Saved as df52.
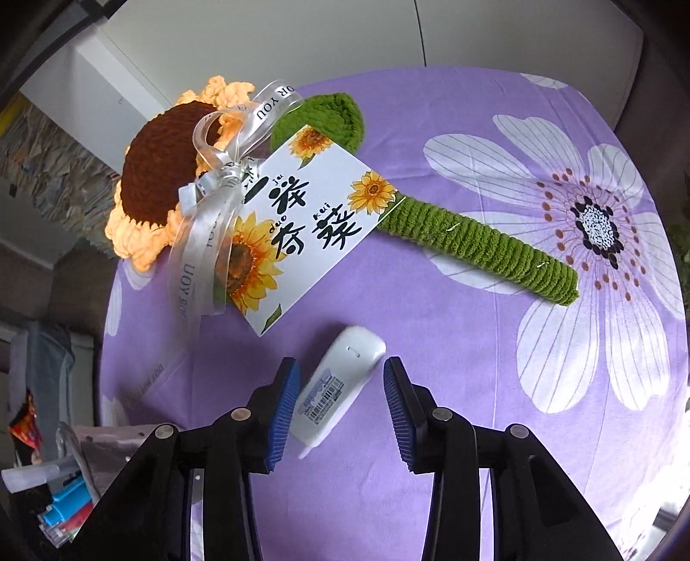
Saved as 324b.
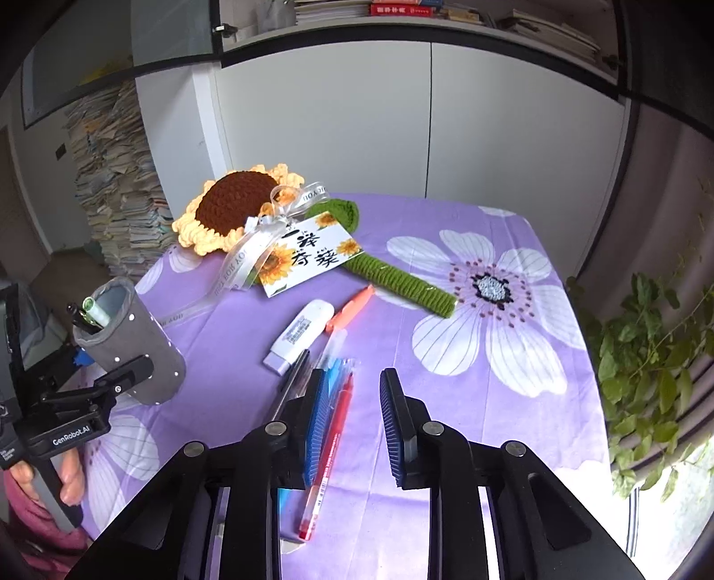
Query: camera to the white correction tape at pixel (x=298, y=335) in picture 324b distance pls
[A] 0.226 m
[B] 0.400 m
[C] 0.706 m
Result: A
